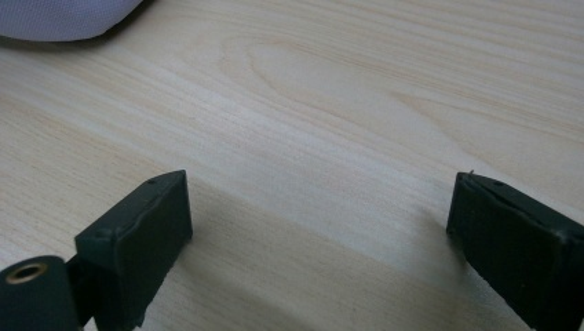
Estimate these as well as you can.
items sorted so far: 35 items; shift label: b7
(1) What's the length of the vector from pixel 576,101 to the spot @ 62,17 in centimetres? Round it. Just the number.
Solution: 22
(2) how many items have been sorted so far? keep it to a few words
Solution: 35 items
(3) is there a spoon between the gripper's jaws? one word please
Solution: no
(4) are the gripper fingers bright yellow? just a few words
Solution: no, they're black
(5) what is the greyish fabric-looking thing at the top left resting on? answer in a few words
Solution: a light wood-grain surface
